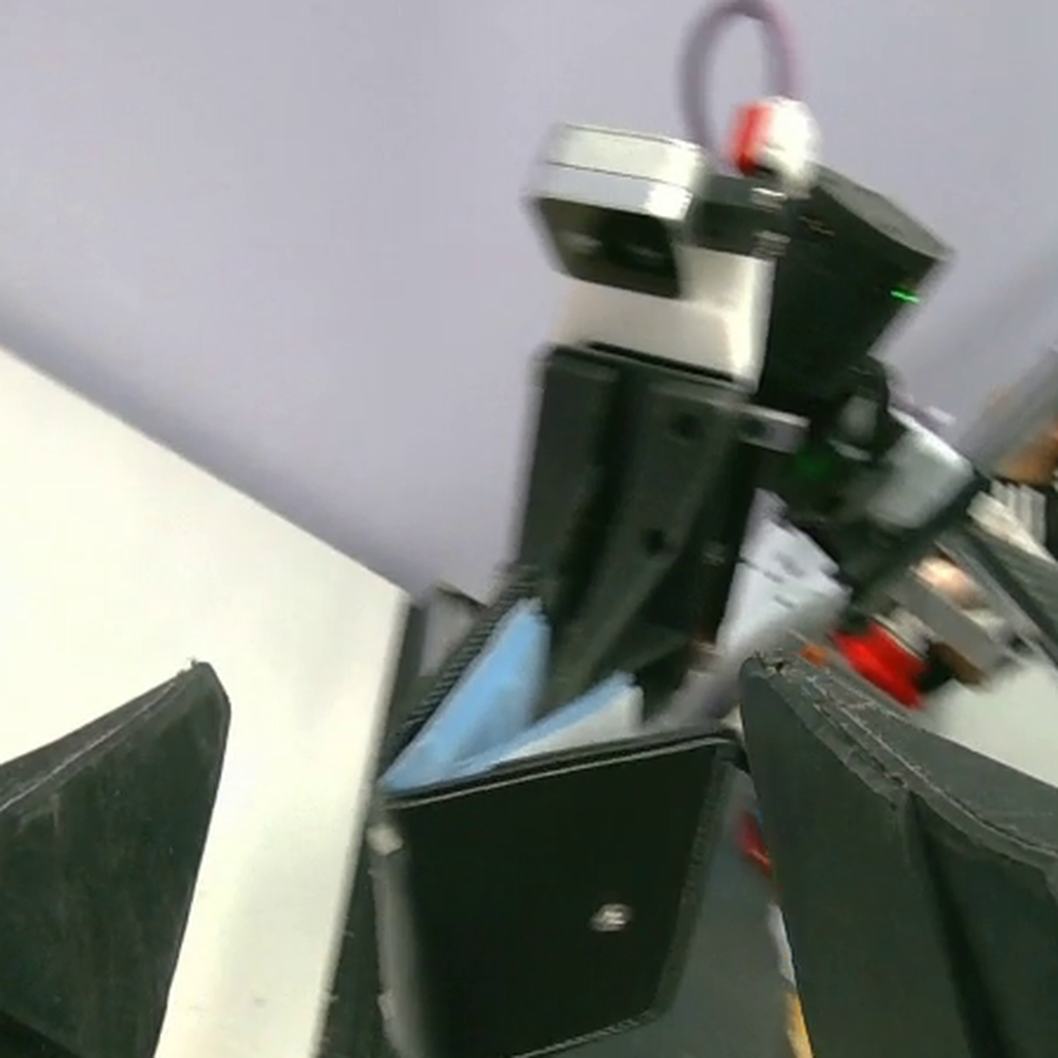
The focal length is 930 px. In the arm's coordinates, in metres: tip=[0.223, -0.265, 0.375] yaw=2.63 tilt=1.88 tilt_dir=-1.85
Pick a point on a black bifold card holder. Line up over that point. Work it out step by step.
Black bifold card holder: pixel (536, 875)
Spot straight below the gripper: below the picture
Offset right in the picture ~ 0.044 m
Offset up in the picture ~ 0.016 m
Picture right, in the arm's axes = (cos(yaw), sin(yaw)) = (cos(2.63), sin(2.63)) = (-0.872, 0.490)
Picture up, in the arm's axes = (-sin(yaw), cos(yaw)) = (-0.490, -0.872)
Move = offset right * picture right + offset up * picture up = 0.044 * (-0.872, 0.490) + 0.016 * (-0.490, -0.872) = (-0.046, 0.008) m
New position = tip + move = (0.223, -0.265) + (-0.046, 0.008) = (0.177, -0.257) m
Distance to move = sqrt((-0.046)**2 + 0.008**2) = 0.047 m
Lined up to begin with (within 0.02 m)? 0.047 >= 0.02, so no
